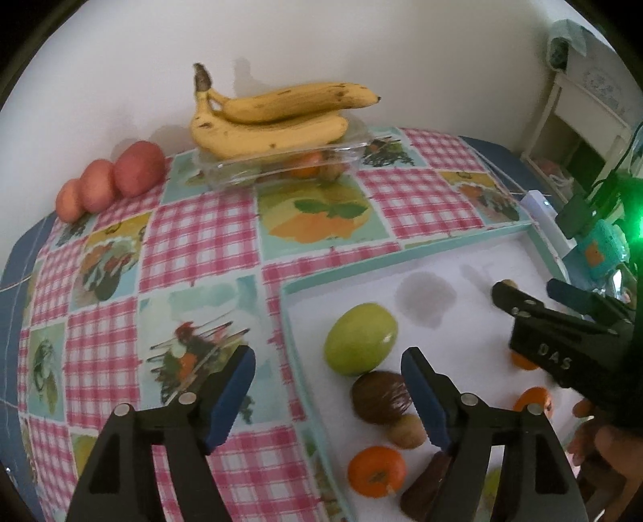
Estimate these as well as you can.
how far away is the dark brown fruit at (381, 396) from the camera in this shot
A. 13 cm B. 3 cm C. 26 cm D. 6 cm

A. 13 cm

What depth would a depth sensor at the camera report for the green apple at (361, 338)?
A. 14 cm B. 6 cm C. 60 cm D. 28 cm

A. 14 cm

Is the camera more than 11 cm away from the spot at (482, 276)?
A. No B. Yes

B. Yes

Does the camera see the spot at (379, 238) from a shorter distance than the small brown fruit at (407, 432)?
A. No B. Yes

A. No

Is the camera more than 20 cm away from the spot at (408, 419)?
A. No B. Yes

A. No

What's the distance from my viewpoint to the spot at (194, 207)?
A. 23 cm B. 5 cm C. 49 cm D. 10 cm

A. 23 cm

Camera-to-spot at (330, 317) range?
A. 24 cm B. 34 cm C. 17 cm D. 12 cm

C. 17 cm

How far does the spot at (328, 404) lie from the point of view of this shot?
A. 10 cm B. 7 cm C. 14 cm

C. 14 cm

